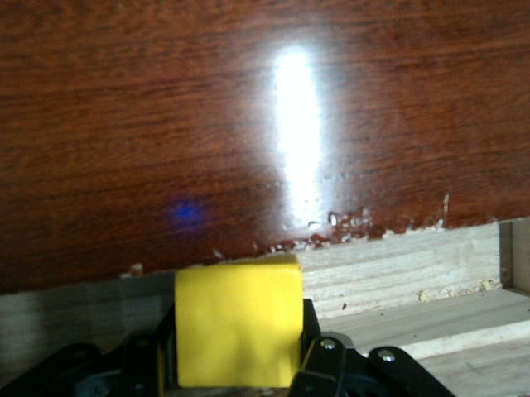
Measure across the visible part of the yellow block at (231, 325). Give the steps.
Actual size ~ 5.0 cm
Opposite edges: (176, 325), (302, 325)
Size in pixels = 302 - 176 = 126 px
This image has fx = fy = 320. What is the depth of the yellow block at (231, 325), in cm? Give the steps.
Depth = focal length * actual size / size in pixels = 320 * 5.0 / 126 = 12.7 cm
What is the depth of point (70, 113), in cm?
7.8
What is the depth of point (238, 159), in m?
0.086
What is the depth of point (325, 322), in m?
0.182
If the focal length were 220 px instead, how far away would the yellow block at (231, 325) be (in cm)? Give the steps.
Depth = focal length * actual size / size in pixels = 220 * 5.0 / 126 = 8.7 cm
